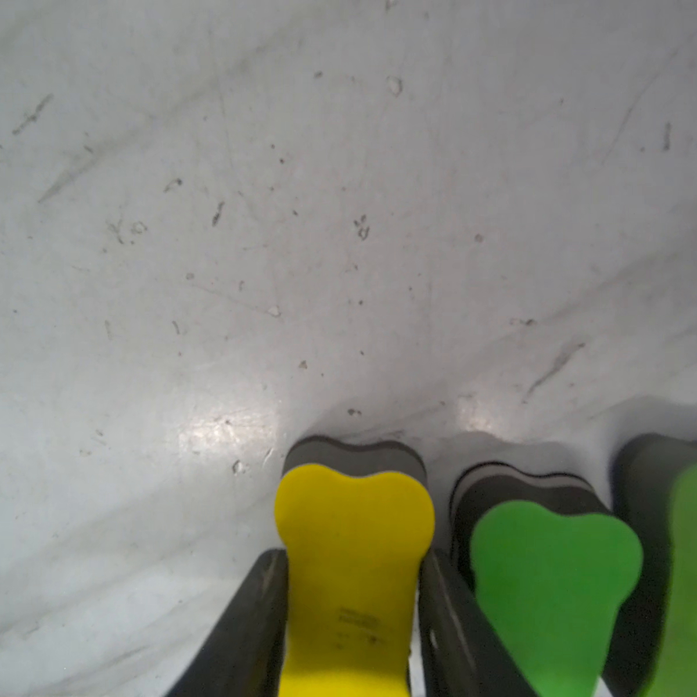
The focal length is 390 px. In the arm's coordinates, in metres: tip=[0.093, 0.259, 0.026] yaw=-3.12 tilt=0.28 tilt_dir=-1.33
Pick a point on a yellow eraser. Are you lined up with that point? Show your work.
Yellow eraser: at (352, 524)
Where the gripper would land: (355, 571)
Offset right in the image ≈ 0.000 m
Offset up in the image ≈ 0.016 m
Image right, in the arm's axes = (cos(yaw), sin(yaw)) = (cos(-3.12), sin(-3.12)) = (-1.000, -0.022)
Image up, in the arm's axes = (-sin(yaw), cos(yaw)) = (0.022, -1.000)
Move = offset right · image right + offset up · image up = 0.000 · (-1.000, -0.022) + 0.016 · (0.022, -1.000) = (0.000, -0.016) m
Target = tip + move = (0.093, 0.259) + (0.000, -0.016) = (0.093, 0.243) m
Length of the move = √(0.000² + (-0.016)²) = 0.016 m
Lined up (within 0.02 m)? 0.016 < 0.02, so yes
